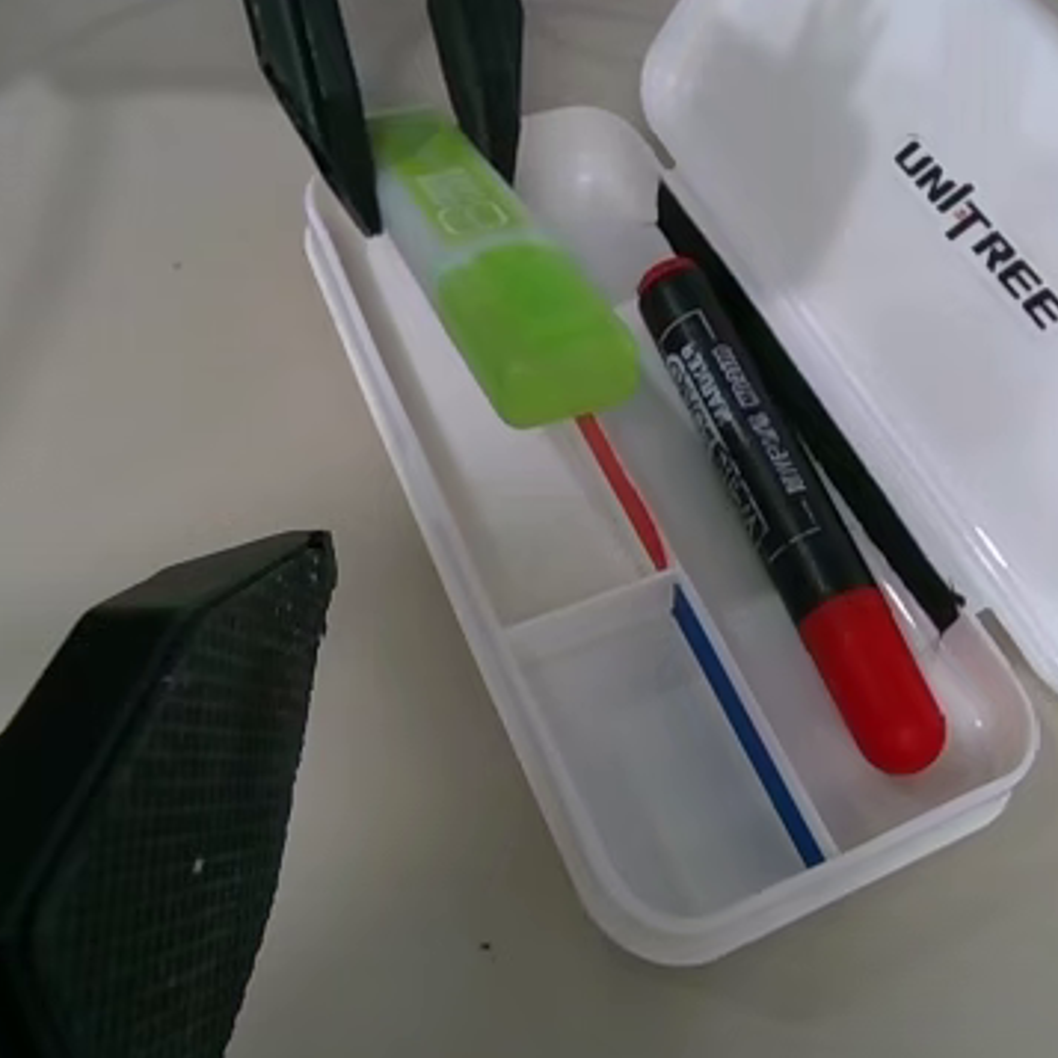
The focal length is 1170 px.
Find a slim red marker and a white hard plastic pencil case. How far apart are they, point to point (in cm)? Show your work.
Slim red marker: pixel (783, 511), depth: about 23.2 cm
White hard plastic pencil case: pixel (600, 777), depth: about 21.5 cm
Offset in the image plane: about 6.0 cm
Depth offset = 23.2 - 21.5 = 1.7 cm
Distance = sqrt(offset in the image plane^2 + depth offset^2) = sqrt(6.0^2 + 1.7^2) = 6.2 cm
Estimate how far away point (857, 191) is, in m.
0.260
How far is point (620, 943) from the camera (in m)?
0.196
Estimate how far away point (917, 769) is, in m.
0.213
